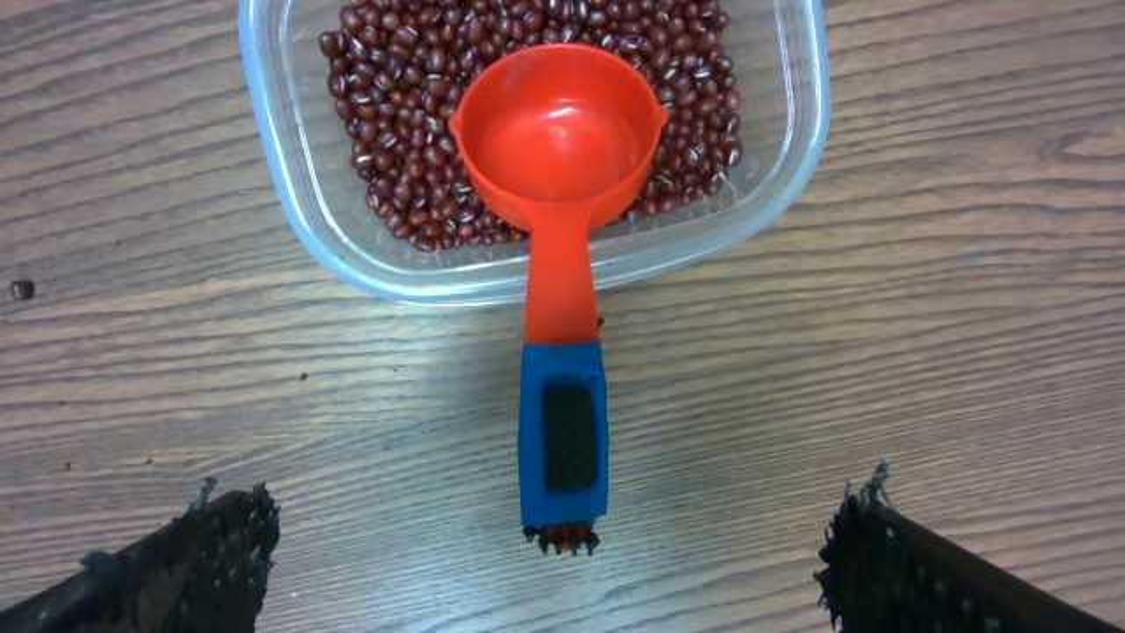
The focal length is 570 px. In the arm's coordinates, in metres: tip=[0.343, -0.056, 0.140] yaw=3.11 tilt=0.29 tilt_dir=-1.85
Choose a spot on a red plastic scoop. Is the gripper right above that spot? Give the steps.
Red plastic scoop: pixel (559, 116)
Where the gripper would land: (543, 421)
Error right in the image ~ 0.009 m
Error up in the image ~ 0.087 m
Image right, in the arm's axes = (cos(yaw), sin(yaw)) = (cos(3.11), sin(3.11)) = (-1.000, 0.032)
Image up, in the arm's axes = (-sin(yaw), cos(yaw)) = (-0.032, -1.000)
Move = error right * image right + error up * image up = 0.009 * (-1.000, 0.032) + 0.087 * (-0.032, -1.000) = (-0.012, -0.087) m
New position = tip + move = (0.343, -0.056) + (-0.012, -0.087) = (0.331, -0.143) m
Distance to move = sqrt((-0.012)**2 + (-0.087)**2) = 0.088 m
Lined up (within 0.02 m)? 0.088 >= 0.02, so no
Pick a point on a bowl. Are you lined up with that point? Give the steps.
Bowl: pixel (776, 43)
Where the gripper would land: (543, 421)
Error right in the image ~ 0.072 m
Error up in the image ~ 0.104 m
Image right, in the arm's axes = (cos(yaw), sin(yaw)) = (cos(3.11), sin(3.11)) = (-1.000, 0.032)
Image up, in the arm's axes = (-sin(yaw), cos(yaw)) = (-0.032, -1.000)
Move = error right * image right + error up * image up = 0.072 * (-1.000, 0.032) + 0.104 * (-0.032, -1.000) = (-0.075, -0.102) m
New position = tip + move = (0.343, -0.056) + (-0.075, -0.102) = (0.268, -0.158) m
Distance to move = sqrt((-0.075)**2 + (-0.102)**2) = 0.127 m
Lined up (within 0.02 m)? 0.127 >= 0.02, so no
